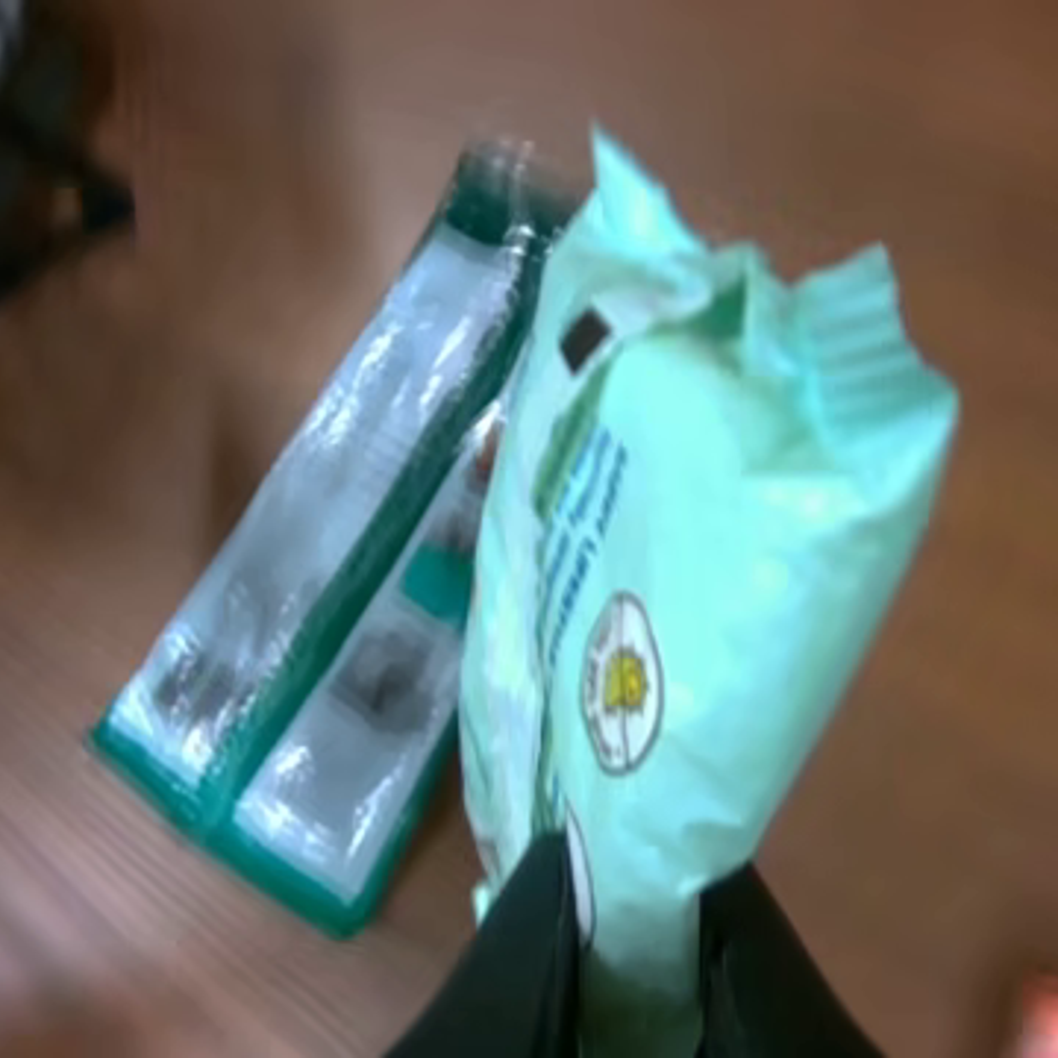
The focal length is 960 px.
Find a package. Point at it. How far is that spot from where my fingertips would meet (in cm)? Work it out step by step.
Where the fingertips would meet: pixel (635, 877), depth ≈ 9.5 cm
Package: pixel (213, 695), depth ≈ 37.8 cm
Ahead = object depth - fingertip depth = 37.8 - 9.5 = 28.3 cm
Right of the fingertips ≈ -16.9 cm
Down from the fingertips ≈ 3.2 cm
Distance = sqrt(ahead^2 + right^2 + down^2) = sqrt(28.3^2 + (-16.9)^2 + 3.2^2) = 33.1 cm
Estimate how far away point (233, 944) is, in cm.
37.0
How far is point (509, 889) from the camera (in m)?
0.08
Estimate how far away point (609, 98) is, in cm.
42.4
